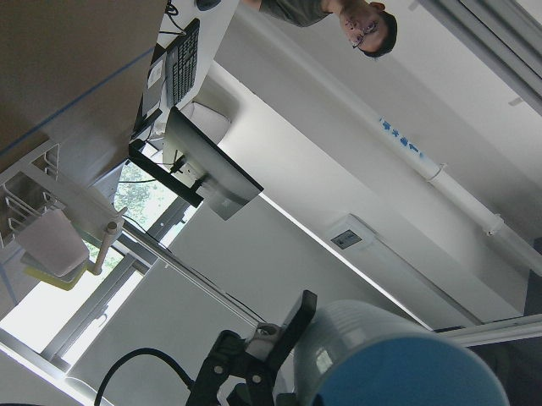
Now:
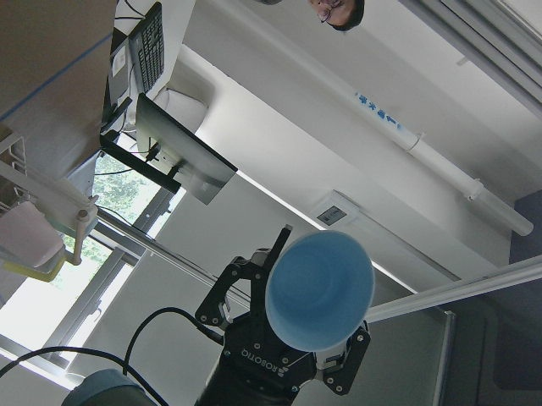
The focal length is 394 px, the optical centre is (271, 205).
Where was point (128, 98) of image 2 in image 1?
[158, 109]
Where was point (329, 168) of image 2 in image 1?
[347, 192]
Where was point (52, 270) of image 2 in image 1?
[73, 279]
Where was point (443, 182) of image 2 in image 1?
[462, 214]
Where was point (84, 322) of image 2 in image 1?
[89, 326]
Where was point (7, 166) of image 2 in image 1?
[40, 171]
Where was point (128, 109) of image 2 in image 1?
[156, 120]
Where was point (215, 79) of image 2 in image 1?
[241, 96]
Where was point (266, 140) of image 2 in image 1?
[286, 159]
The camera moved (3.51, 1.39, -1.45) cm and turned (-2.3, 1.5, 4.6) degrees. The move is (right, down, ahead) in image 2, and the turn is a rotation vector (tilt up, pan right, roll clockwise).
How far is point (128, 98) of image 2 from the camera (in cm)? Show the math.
Same point in image 1: (158, 109)
Lens distortion: small
Corrected for the turn = (158, 109) rotated by (2.3, -1.5, -4.6) degrees = (137, 101)
Parallax in x = 137 - 128 = 9 px, too small to triangulate
Depth: about 122.0 cm
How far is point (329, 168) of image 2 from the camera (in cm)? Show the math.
Same point in image 1: (347, 192)
Lens distortion: small
Corrected for the turn = (347, 192) rotated by (2.3, -1.5, -4.6) degrees = (335, 171)
Parallax in x = 335 - 329 = 6 px, too small to triangulate
Depth: about 259.6 cm
